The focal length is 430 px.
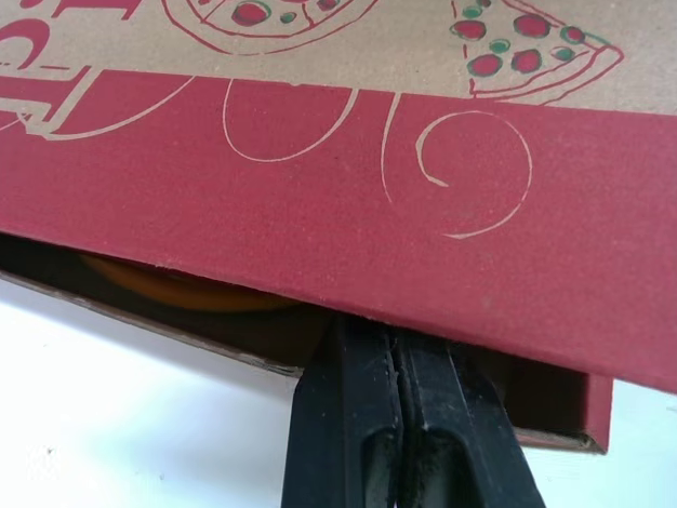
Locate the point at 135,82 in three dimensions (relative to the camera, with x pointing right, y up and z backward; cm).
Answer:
(-5.3, 4.4, -11.0)

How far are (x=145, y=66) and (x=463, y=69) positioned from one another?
82 millimetres

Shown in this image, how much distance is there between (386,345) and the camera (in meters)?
0.073

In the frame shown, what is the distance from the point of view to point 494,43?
0.093 meters

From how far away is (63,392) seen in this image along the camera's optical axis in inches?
5.87

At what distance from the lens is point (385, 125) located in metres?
0.087

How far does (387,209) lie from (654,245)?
0.137ft

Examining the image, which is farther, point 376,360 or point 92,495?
point 92,495

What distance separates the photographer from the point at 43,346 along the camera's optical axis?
15.4cm

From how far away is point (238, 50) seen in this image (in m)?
0.108

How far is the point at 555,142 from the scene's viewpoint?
0.254 feet

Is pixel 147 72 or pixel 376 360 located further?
pixel 147 72

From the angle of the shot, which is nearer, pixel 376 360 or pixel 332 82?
pixel 376 360

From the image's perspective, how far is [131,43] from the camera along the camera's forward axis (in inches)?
4.70

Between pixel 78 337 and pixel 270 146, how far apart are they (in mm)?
116

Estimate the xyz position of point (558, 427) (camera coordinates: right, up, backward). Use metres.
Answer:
(0.046, -0.036, -0.089)
